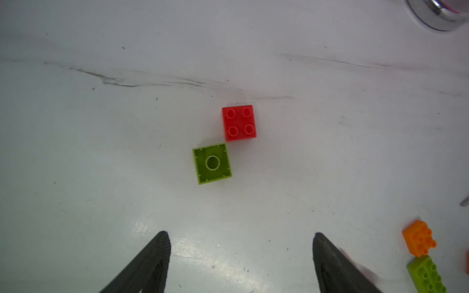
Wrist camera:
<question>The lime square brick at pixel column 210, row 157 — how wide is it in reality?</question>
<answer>Approximately 31 mm</answer>
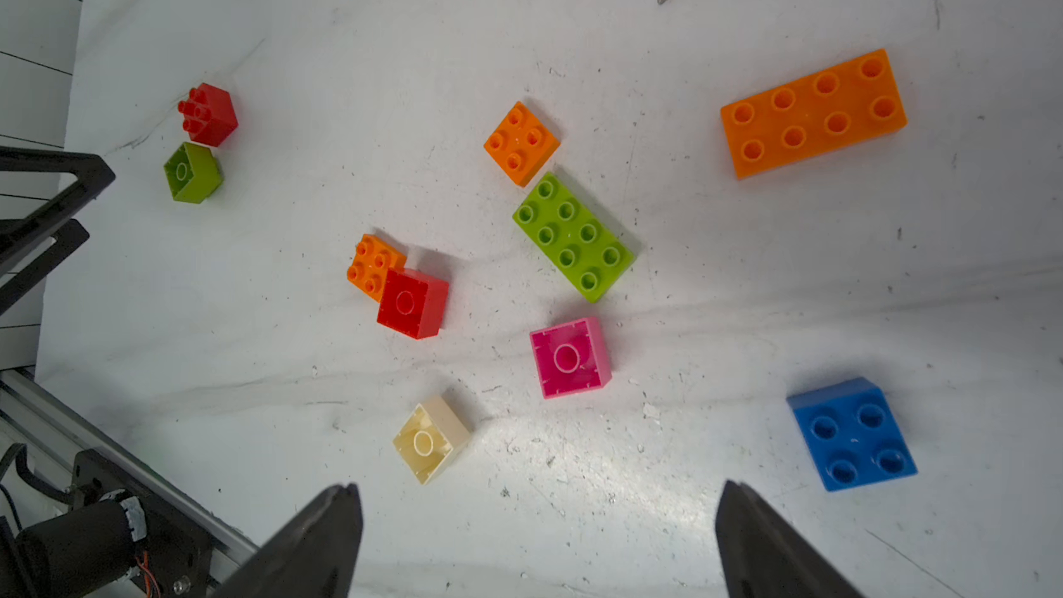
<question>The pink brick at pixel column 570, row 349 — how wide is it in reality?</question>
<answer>Approximately 35 mm</answer>
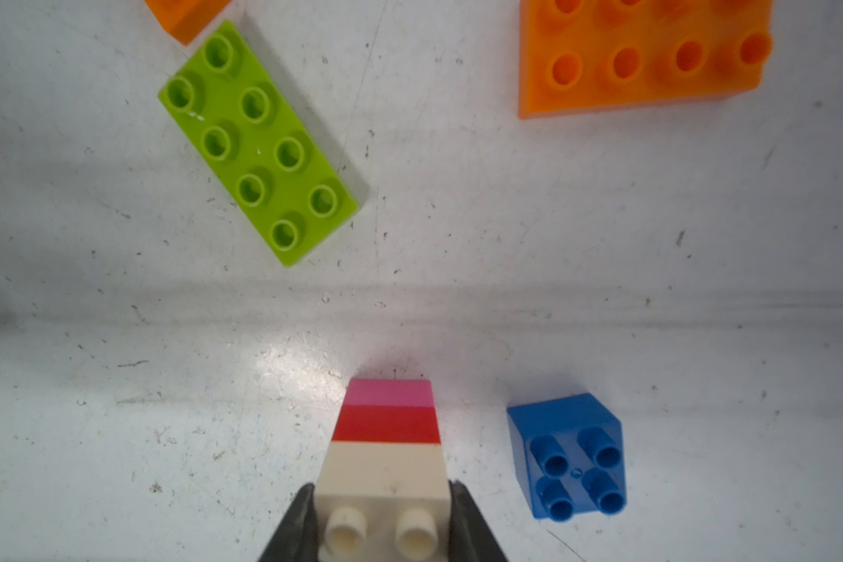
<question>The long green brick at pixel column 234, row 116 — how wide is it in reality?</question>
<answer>Approximately 30 mm</answer>
